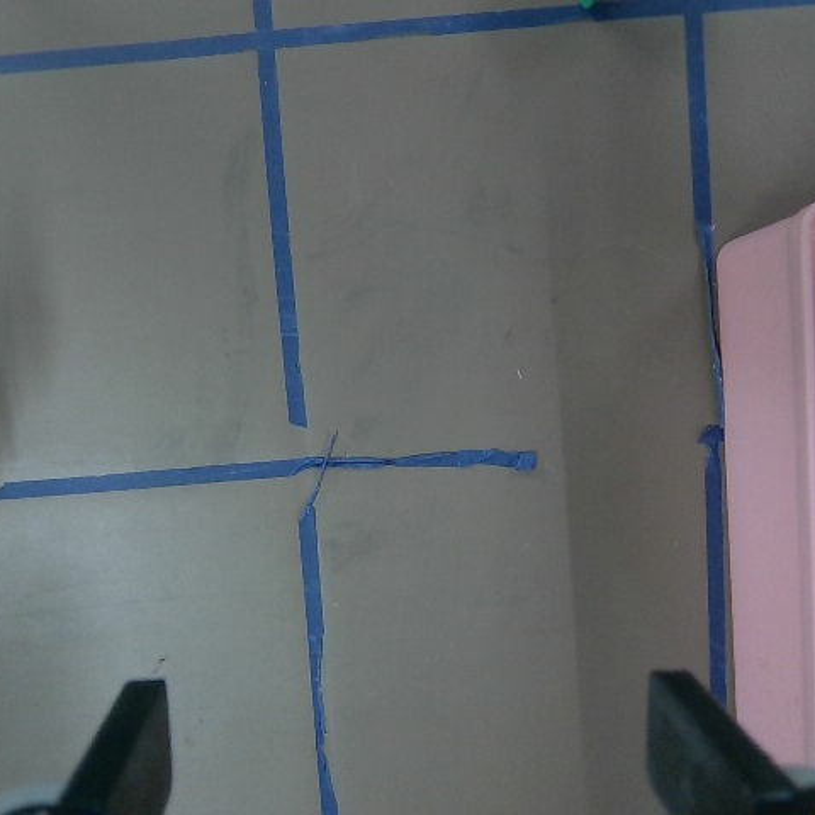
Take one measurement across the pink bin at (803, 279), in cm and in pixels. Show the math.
Real span ≈ 26.6 cm
Edges: (801, 213), (801, 763)
Apparent span = 763 - 213 = 550 px
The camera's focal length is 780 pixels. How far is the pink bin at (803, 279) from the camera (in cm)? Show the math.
Distance from the camera = focal length * real span / apparent span = 780 * 26.6 / 550 = 37.7 cm
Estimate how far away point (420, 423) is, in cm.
45.4
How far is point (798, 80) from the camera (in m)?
0.434
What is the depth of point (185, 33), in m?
0.432
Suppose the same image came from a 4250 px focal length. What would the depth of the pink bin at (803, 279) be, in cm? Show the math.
Distance from the camera = focal length * real span / apparent span = 4250 * 26.6 / 550 = 205.5 cm
